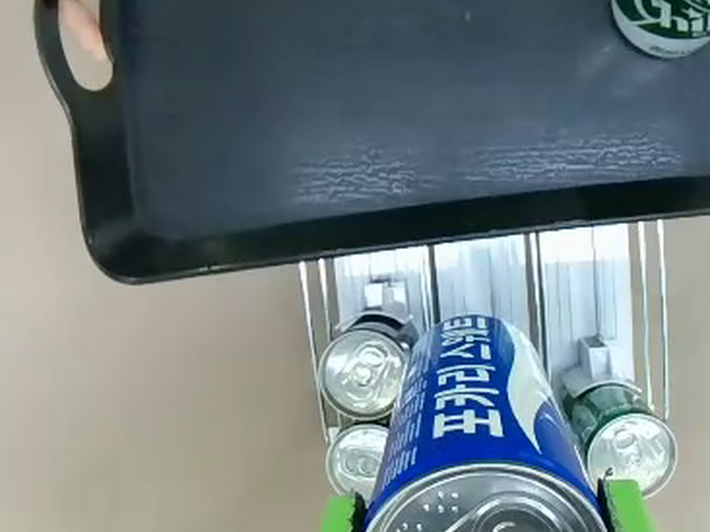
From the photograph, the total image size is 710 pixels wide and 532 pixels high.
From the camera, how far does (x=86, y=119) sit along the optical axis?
345mm

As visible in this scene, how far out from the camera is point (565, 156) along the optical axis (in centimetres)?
33.3

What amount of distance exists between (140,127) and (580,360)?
1.082 feet

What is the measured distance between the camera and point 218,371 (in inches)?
21.31

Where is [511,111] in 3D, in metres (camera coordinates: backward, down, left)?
(-0.335, -0.077, -0.075)

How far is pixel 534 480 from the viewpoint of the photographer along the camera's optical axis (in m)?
0.120

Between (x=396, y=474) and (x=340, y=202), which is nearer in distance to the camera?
(x=396, y=474)

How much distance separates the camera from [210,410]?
54.5 centimetres

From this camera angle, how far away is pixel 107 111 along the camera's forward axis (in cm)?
35.6

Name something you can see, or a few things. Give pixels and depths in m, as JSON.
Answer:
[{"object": "blue Pocari Sweat can", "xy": [470, 443], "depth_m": 0.132}, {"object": "black tray", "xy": [392, 74], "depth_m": 0.343}]

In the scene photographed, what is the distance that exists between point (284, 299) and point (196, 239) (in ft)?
0.550

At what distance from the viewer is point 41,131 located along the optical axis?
55.1 centimetres

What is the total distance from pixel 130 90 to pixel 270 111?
0.264 ft

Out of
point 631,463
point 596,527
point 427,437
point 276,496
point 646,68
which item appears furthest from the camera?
point 276,496

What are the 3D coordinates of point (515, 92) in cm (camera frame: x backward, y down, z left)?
(-33.3, -8.7, -7.7)

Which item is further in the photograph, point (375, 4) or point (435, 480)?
point (375, 4)

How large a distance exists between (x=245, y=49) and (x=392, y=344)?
0.180 m

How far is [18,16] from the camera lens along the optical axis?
54.8cm
